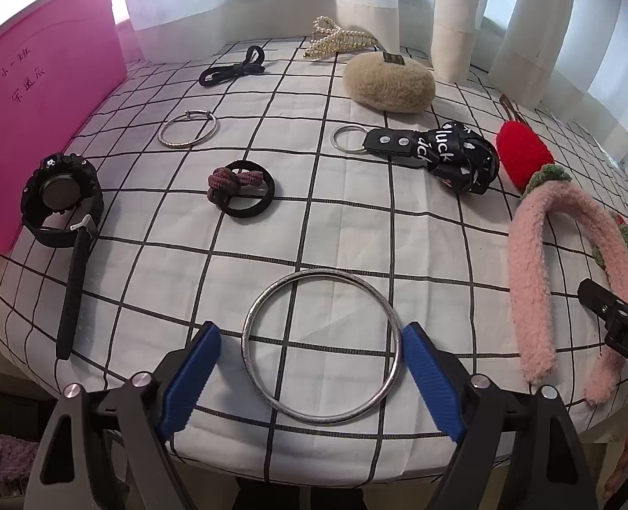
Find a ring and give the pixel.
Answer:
[334,273]

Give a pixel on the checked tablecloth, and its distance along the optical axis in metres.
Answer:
(355,233), 0.141 metres

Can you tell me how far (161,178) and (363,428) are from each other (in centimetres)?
19.0

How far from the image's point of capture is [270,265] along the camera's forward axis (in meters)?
0.13

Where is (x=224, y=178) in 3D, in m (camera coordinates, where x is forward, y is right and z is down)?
(0.139, -0.049, -0.042)

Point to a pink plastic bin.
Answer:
[34, 106]

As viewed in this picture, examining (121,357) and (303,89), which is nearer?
(121,357)

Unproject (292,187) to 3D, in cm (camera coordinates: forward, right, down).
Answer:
(15.4, -1.3, -4.0)

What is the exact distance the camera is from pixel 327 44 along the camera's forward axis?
0.23 metres

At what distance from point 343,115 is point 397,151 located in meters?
0.06

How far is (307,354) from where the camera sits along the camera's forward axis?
11.4 centimetres

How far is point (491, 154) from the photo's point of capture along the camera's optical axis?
5.20 inches

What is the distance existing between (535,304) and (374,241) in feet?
0.32

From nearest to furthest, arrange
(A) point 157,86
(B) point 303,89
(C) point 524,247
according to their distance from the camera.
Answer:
(C) point 524,247, (B) point 303,89, (A) point 157,86

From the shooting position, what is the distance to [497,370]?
0.11 m

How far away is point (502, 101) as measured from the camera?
0.22m

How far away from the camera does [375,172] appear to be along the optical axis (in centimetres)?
16.0

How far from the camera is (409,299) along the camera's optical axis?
125mm

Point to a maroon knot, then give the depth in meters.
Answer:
(241, 187), 0.152 meters

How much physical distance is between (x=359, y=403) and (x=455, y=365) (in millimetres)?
47

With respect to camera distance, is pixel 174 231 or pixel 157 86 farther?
pixel 157 86
